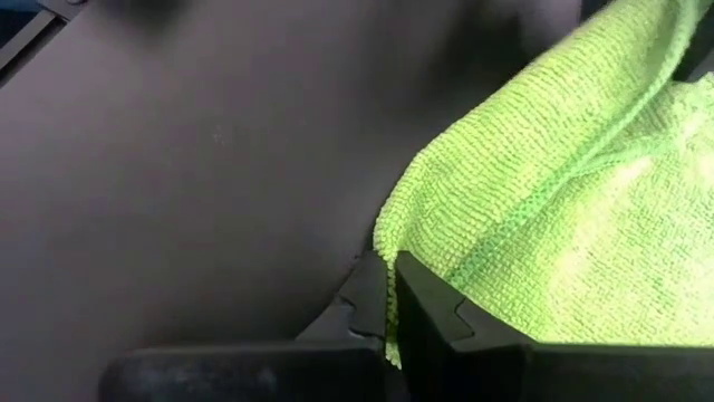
Estimate the distance from the camera to point [238, 260].
1) 12 cm
2) 6 cm
3) 2 cm
4) 3 cm
=> 1
Does point [685, 206] fall at a range of less than 5.7 cm from the camera?
1) No
2) Yes
=> 1
For the log: distance between point [109, 175] and point [639, 156]?
1) 38 cm
2) 18 cm
=> 2
Could you tell me how far apart point [238, 260] and point [685, 206] really are?
1) 33 cm
2) 15 cm
=> 2
how far is point [499, 170] from point [123, 180] in real life
1) 6 cm
2) 12 cm
=> 2
Point [109, 175] — depth?
1) 25 cm
2) 12 cm
=> 2
Depth to point [123, 180], please.
1) 12 cm
2) 24 cm
=> 1
